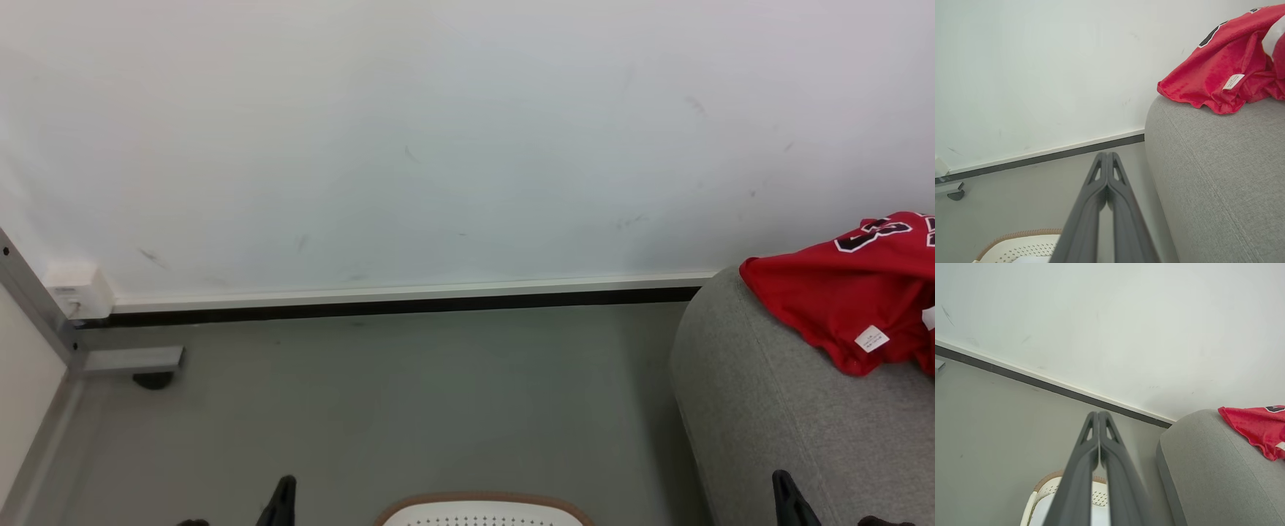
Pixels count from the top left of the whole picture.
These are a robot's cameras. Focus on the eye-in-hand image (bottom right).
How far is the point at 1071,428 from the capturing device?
683 millimetres

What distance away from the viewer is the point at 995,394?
24.47 inches

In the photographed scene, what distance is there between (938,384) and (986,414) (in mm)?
194

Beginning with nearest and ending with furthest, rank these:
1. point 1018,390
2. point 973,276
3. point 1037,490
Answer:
1. point 1037,490
2. point 973,276
3. point 1018,390

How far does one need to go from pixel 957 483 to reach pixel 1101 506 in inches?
14.15

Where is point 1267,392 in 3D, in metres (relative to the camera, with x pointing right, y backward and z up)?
(0.775, -0.915, 0.007)

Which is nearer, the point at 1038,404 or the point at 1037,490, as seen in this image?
the point at 1037,490

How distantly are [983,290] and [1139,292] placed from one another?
1.599ft

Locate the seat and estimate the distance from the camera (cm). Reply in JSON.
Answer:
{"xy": [1217, 475], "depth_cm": 48.4}

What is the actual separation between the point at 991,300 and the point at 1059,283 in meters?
0.228

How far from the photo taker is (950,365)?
612mm

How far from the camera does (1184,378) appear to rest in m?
0.819

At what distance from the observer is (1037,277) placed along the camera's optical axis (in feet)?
1.710

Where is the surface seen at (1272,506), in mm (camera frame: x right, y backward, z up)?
(360, -391, -249)

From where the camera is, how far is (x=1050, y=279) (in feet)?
1.739

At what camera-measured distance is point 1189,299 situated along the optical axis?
0.613 meters

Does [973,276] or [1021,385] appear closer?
[973,276]

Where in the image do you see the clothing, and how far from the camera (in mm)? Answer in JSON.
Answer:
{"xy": [1280, 433], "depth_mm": 501}

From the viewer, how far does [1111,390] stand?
823mm
